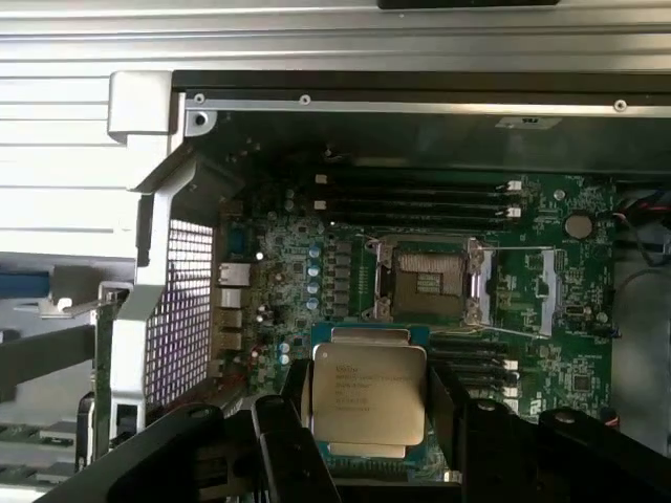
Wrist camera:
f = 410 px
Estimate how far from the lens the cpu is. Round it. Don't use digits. Thirteen centimetres.
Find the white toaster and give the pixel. White toaster not found.
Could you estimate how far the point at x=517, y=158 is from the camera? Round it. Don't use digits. Twenty-nine centimetres.
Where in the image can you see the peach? Peach not visible.
